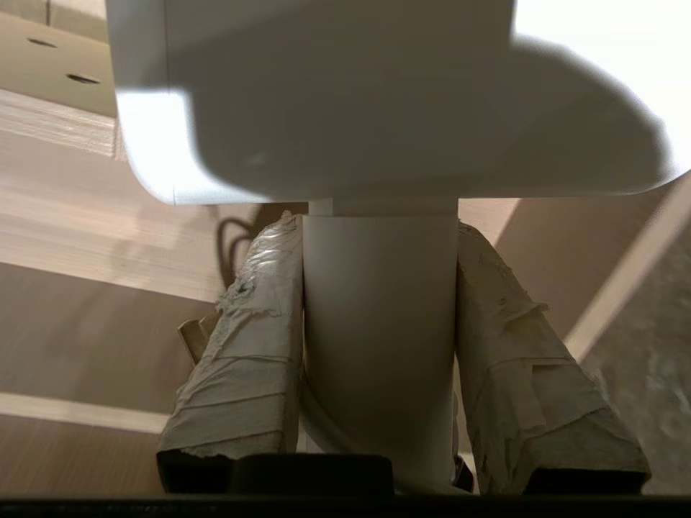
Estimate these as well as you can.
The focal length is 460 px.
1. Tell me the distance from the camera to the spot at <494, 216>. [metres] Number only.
0.380
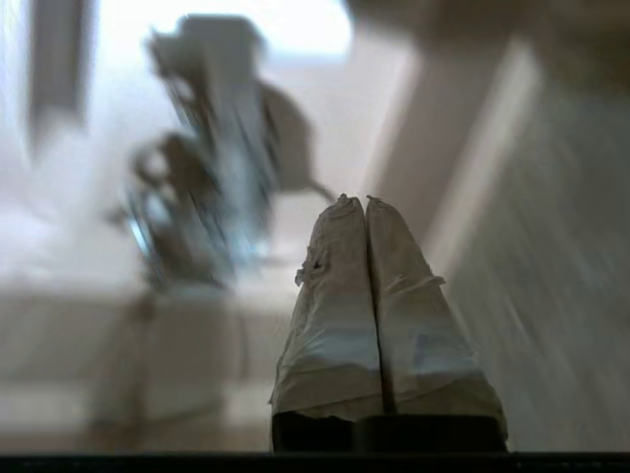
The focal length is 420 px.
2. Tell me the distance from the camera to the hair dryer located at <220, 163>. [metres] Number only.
0.350
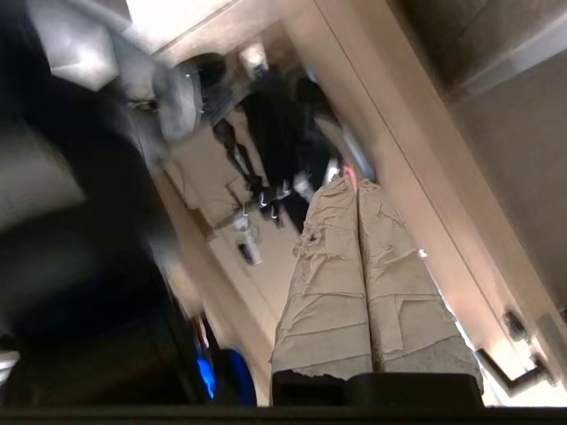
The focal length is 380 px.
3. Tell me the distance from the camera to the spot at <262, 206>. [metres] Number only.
0.608
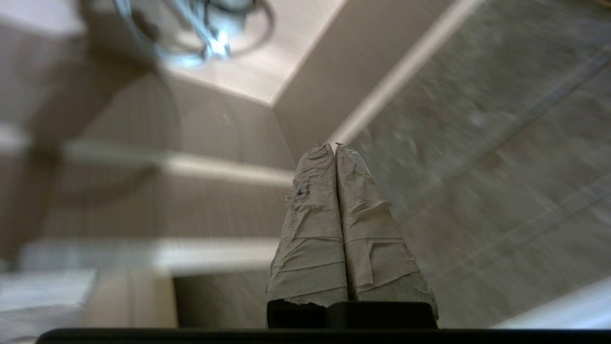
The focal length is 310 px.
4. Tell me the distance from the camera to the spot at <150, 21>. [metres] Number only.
0.283
